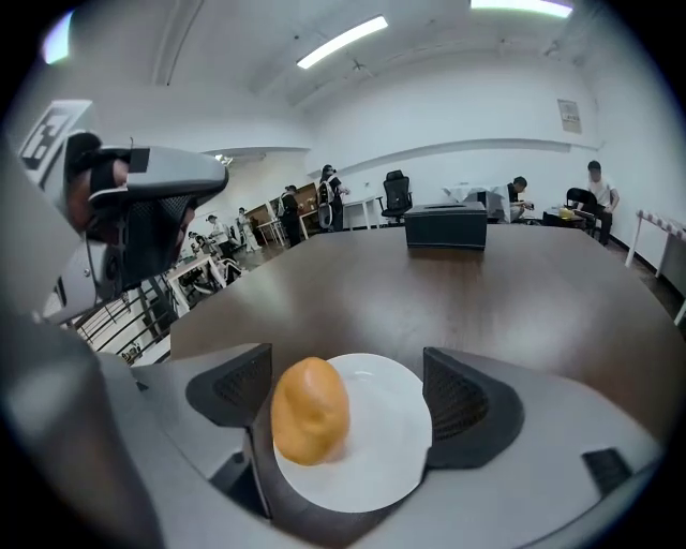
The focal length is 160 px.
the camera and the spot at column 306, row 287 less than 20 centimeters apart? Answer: No
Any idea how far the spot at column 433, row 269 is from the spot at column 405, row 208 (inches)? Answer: Best guess: 118.3 inches.
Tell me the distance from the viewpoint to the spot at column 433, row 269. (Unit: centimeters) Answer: The spot at column 433, row 269 sits about 34.0 centimeters away.
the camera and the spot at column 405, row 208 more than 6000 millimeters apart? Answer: No
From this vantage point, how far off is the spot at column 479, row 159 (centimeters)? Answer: Maybe 212.5 centimeters.
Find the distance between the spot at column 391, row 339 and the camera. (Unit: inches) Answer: It's about 8.7 inches away.
